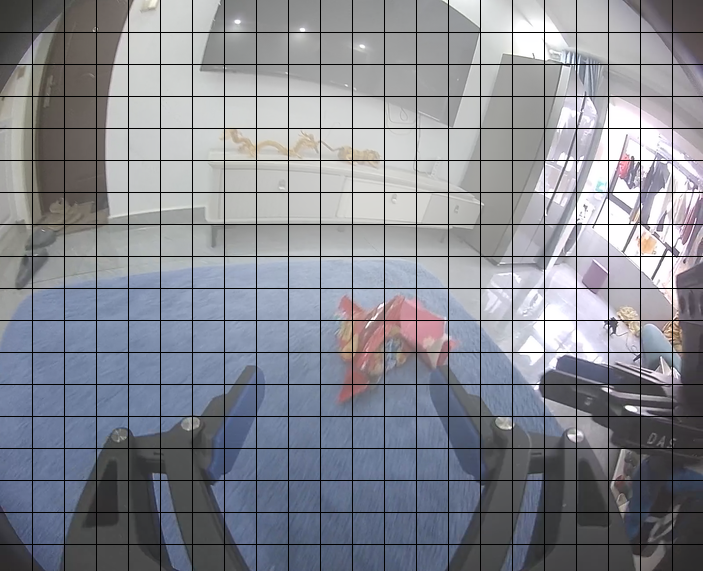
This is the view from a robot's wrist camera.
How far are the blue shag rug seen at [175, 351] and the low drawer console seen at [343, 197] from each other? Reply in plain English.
1.241m
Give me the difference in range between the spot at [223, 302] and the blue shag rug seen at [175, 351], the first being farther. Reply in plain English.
Around 0.053m deeper.
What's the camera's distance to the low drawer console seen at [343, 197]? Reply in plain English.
Close to 1.295m.
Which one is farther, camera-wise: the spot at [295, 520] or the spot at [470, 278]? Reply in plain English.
The spot at [470, 278] sits farther back.
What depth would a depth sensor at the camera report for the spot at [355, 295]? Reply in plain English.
Around 0.294m.
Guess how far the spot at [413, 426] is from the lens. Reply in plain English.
The spot at [413, 426] sits about 0.186m away.
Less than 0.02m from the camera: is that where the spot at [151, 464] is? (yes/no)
no
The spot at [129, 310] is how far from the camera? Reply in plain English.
About 0.193m from the camera.
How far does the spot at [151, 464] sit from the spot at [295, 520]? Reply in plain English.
0.104m or so.
